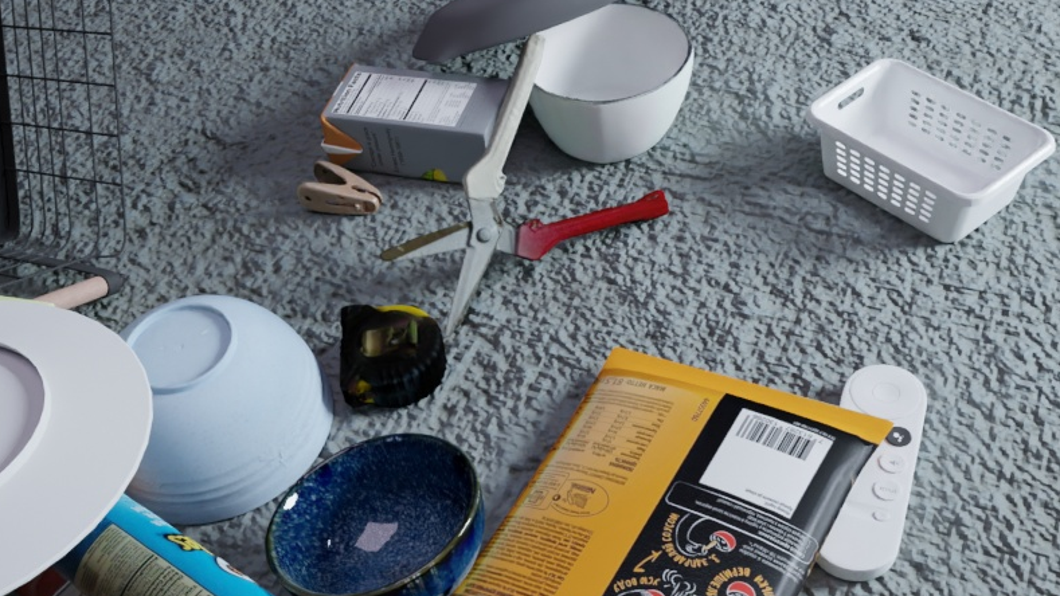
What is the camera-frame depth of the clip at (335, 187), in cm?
86.5
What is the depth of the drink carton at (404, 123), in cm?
87.4
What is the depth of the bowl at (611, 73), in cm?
85.1
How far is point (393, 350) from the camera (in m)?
0.72
